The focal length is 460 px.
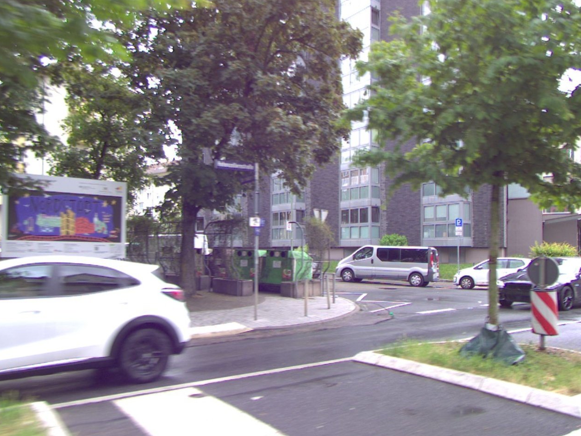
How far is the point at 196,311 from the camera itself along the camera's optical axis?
5876 millimetres

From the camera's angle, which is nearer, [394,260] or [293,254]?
[293,254]

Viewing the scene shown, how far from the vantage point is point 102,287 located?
5.25 meters

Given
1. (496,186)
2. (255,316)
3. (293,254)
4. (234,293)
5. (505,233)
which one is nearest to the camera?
(496,186)

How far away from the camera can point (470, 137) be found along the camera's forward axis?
5.07 meters

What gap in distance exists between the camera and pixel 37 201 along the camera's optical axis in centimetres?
1101

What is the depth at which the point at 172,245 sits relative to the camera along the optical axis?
1730 cm

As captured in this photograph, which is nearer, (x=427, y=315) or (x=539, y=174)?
(x=539, y=174)

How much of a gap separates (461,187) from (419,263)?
17953 mm

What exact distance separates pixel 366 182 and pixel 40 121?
81.1 ft

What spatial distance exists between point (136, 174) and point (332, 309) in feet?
40.2

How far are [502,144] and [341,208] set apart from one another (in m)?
29.4

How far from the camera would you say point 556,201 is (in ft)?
23.5

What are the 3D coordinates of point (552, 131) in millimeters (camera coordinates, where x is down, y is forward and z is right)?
(-1082, 6388, 3457)

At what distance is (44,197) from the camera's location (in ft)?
36.5

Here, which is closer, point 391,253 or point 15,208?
point 15,208

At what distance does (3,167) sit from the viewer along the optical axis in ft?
30.5

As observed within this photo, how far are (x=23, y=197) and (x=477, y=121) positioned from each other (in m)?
10.3

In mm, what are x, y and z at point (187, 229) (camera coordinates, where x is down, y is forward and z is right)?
(350, 14812, -3412)

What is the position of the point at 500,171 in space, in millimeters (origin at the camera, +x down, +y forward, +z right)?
(-576, 6270, 2749)

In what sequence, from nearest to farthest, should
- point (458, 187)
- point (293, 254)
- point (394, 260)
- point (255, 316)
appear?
1. point (458, 187)
2. point (255, 316)
3. point (293, 254)
4. point (394, 260)

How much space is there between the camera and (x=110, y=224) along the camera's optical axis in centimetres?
1202

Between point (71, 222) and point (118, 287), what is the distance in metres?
7.11
